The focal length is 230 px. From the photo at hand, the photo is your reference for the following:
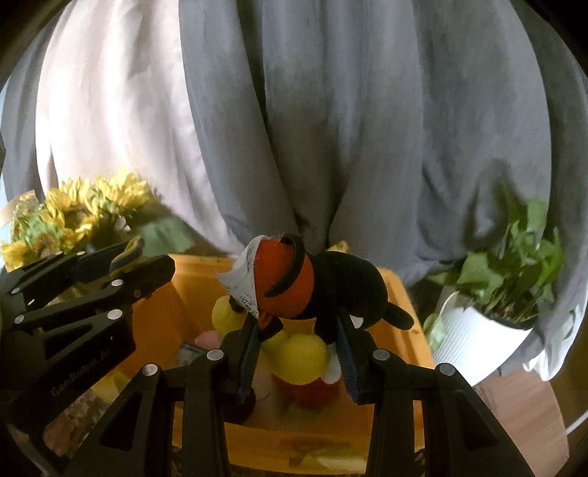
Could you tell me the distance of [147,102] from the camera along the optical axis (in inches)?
9.14

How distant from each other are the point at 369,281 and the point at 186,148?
0.36 meters

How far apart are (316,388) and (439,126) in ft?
1.20

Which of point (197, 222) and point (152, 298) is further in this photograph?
point (197, 222)

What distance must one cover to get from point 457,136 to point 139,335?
1.503 ft

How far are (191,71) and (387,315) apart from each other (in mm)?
388

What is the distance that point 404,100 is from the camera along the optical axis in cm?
17.5

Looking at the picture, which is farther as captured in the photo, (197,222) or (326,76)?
(197,222)

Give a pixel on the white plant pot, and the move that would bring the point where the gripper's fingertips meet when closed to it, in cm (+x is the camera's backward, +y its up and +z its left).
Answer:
(474, 330), offset (-3.5, -4.2, -17.5)

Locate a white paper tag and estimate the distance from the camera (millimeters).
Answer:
(241,283), 100 millimeters

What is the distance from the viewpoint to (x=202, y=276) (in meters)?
0.26

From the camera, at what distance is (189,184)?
0.33m

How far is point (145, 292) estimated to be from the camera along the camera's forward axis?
0.351ft

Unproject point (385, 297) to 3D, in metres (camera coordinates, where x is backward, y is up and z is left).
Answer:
(-0.137, -0.029, -0.057)

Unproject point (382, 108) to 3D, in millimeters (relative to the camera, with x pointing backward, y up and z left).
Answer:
(-181, 144, -84)

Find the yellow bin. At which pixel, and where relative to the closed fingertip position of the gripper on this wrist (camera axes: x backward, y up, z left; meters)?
[401, 294], offset (-0.080, -0.006, -0.103)

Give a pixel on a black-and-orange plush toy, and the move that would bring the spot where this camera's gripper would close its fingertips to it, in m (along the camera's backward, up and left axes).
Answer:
[312,290], offset (0.020, 0.018, -0.006)

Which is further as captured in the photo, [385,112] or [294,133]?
[294,133]

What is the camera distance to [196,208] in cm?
34.6

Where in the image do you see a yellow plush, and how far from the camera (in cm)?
[298, 352], 9.6 cm

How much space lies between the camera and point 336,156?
26.9cm

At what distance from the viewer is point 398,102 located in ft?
0.58
